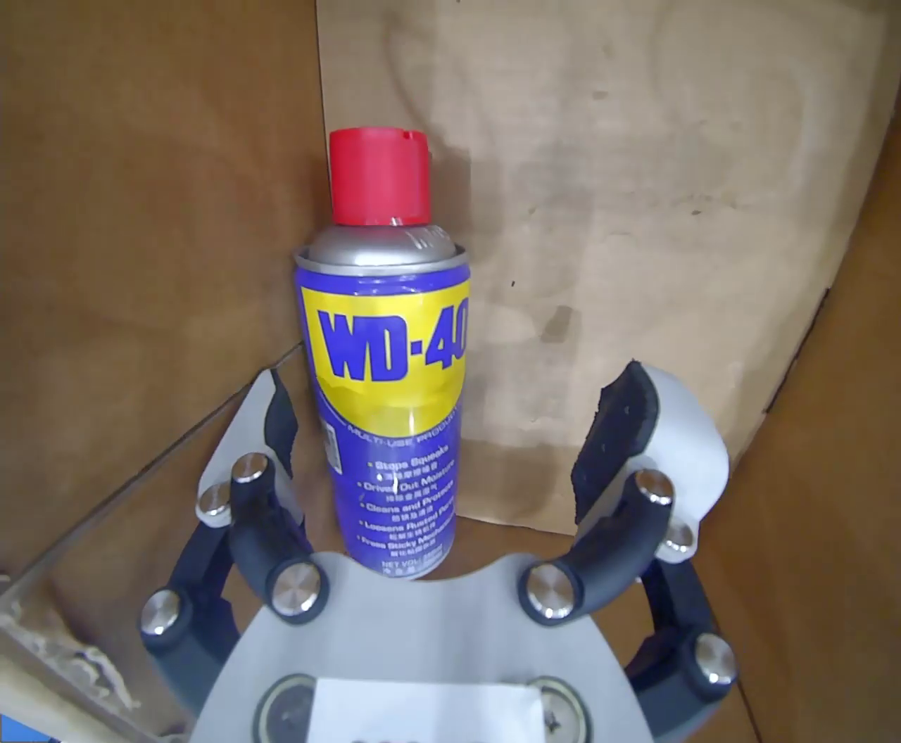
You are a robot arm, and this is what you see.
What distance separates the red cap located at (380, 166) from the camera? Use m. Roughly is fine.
0.10 metres.
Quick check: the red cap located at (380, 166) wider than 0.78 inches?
Yes.
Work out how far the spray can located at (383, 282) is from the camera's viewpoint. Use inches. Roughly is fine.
4 inches.
